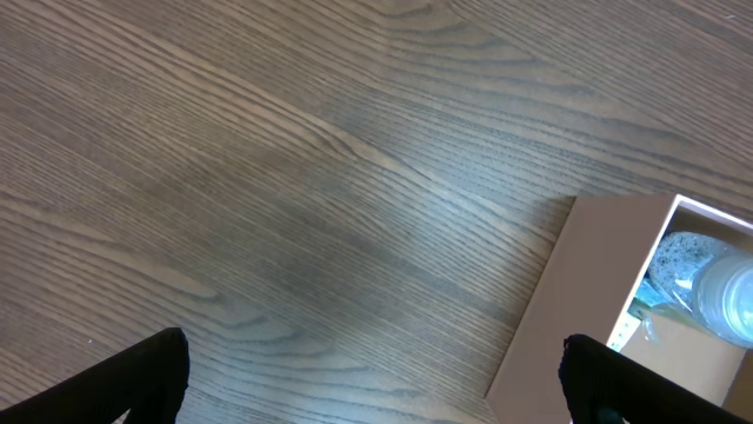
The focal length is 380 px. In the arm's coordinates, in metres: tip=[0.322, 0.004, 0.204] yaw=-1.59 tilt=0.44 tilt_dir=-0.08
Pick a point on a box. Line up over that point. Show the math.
Box: pixel (615, 225)
Spot straight below the gripper: (369, 251)
Offset right in the picture ≈ 0.162 m
Offset up in the picture ≈ 0.024 m
Picture right, in the arm's axes = (cos(yaw), sin(yaw)) = (cos(-1.59), sin(-1.59)) = (-0.019, -1.000)
Picture up, in the arm's axes = (-sin(yaw), cos(yaw)) = (1.000, -0.019)
Move = offset right · picture right + offset up · picture up = 0.162 · (-0.019, -1.000) + 0.024 · (1.000, -0.019) = (0.021, -0.162) m
Target = tip + move = (0.322, 0.004) + (0.021, -0.162) = (0.343, -0.158) m
Distance to move = √(0.021² + (-0.162)²) = 0.163 m
Lined up to begin with (within 0.02 m)? 0.163 ≥ 0.02, so no
